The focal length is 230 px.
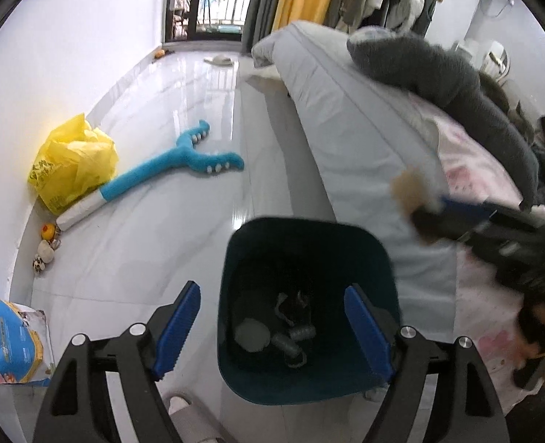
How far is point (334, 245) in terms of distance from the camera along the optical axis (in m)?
0.33

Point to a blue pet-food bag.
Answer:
(10,342)

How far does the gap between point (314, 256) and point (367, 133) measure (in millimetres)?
229

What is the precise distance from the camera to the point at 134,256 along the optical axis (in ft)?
1.58

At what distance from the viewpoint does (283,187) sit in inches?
27.45

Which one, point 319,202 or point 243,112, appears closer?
point 319,202

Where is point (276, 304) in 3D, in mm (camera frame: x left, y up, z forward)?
(-9, -181, 470)

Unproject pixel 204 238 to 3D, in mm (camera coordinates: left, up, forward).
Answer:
(172, -43, 549)

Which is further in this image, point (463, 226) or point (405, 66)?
point (405, 66)

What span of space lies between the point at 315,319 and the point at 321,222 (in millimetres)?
259

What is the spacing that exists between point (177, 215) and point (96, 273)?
0.28 metres

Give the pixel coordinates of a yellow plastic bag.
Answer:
[72, 159]

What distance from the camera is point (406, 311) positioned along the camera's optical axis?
0.762 ft

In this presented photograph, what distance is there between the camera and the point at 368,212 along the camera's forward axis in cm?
33.1

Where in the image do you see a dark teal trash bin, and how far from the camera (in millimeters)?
(306, 313), 457 millimeters

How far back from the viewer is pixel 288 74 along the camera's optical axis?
69.2 cm

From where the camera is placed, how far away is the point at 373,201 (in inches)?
12.51

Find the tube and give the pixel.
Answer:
(415,188)

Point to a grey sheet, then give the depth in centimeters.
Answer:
(346, 130), 38.5 centimeters

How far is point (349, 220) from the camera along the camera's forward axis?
0.39m

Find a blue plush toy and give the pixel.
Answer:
(174, 157)

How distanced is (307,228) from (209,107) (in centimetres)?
86.1
